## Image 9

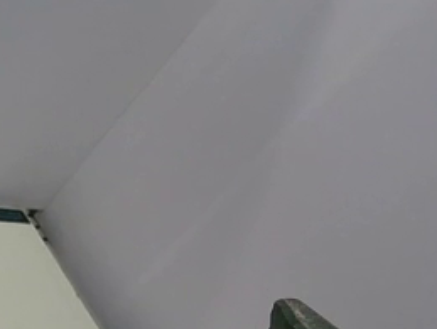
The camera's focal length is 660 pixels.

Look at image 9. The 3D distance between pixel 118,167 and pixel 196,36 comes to 25.1 cm.
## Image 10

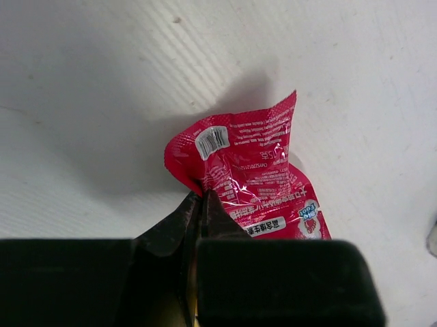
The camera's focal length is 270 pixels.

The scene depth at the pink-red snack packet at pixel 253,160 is 14.4 cm.
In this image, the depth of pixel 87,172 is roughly 12.8 cm.
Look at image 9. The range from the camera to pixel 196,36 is 107.3 cm.
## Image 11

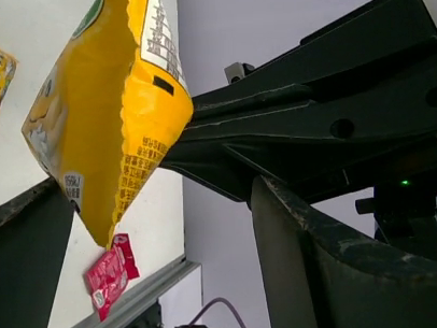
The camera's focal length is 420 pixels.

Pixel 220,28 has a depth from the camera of 84.9 cm.
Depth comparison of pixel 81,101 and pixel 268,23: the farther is pixel 268,23.
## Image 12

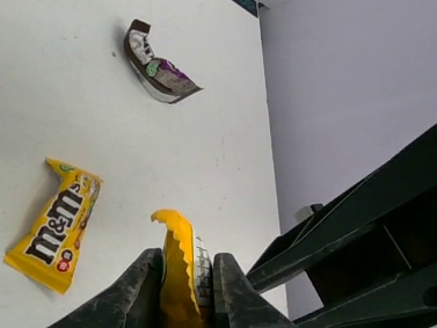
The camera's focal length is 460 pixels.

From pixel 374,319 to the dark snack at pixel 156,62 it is 45.1 cm.
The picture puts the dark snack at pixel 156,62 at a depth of 56.0 cm.
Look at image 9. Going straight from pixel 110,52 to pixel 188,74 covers 13.4 cm.
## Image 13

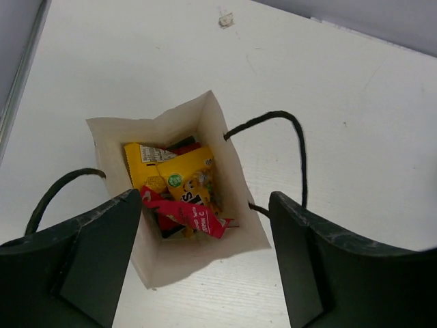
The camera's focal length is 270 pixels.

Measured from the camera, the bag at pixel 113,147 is 24.9 cm away.
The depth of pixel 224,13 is 44.5 cm.
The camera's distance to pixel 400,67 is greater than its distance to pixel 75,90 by 8.3 cm.
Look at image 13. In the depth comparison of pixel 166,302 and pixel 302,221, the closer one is pixel 302,221.
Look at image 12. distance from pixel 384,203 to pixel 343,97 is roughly 70.1 cm
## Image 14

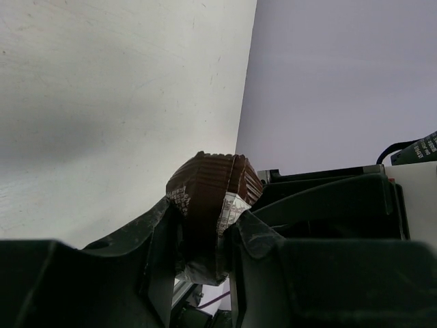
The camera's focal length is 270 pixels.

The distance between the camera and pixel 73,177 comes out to 23.6 cm.
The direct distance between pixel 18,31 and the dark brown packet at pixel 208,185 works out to 16.8 cm.
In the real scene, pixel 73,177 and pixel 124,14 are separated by 15.8 cm, point to point.
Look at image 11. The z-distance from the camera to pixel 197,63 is 87.5 cm.
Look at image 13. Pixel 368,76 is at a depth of 47.4 cm.
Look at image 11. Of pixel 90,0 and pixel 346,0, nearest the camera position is pixel 90,0.
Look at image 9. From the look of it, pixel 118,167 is 112.4 cm from the camera.
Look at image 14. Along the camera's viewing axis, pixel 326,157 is 62.9 cm out.
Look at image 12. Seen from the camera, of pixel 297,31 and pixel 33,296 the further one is pixel 297,31.
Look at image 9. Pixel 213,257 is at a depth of 101.4 cm.
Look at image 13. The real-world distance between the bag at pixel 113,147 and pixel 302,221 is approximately 20.1 cm.
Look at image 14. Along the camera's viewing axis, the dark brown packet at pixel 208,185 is 11.1 cm out.
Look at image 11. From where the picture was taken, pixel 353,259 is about 7.7 cm away.
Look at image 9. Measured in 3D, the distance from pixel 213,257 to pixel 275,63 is 30.1 cm.
